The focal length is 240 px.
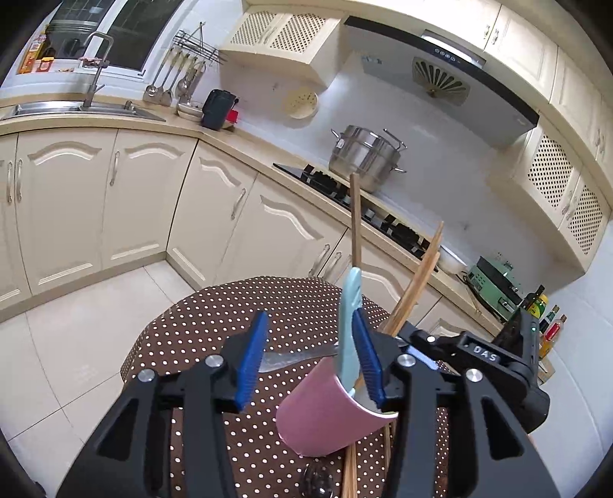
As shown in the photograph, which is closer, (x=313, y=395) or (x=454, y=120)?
(x=313, y=395)

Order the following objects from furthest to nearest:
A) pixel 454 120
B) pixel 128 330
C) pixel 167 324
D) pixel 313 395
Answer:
1. pixel 454 120
2. pixel 128 330
3. pixel 167 324
4. pixel 313 395

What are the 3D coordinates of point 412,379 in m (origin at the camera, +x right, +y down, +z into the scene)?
(0.034, 0.041, 0.065)

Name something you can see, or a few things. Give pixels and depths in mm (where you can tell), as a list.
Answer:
- sink [77,107]
- dark utensil [318,479]
- steel pot [364,157]: 889 mm
- pink cup [326,414]: 141 mm
- metal spoon [291,358]
- teal knife [347,317]

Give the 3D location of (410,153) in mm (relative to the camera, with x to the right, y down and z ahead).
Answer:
(552, -559, 1114)

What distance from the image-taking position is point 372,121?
1.142 meters

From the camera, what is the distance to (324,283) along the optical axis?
477 mm

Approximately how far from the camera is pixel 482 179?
0.976m

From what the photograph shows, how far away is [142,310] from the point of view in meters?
0.874

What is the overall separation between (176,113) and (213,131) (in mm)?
411

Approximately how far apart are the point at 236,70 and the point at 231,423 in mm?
1935

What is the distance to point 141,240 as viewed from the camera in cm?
97.2

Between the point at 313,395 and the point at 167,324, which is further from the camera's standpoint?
the point at 167,324

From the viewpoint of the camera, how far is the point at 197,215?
101.1cm

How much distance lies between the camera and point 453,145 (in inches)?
39.36

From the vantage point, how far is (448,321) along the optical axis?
706 mm

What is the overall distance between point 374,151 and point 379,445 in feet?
3.127

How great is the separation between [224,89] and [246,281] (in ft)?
5.546
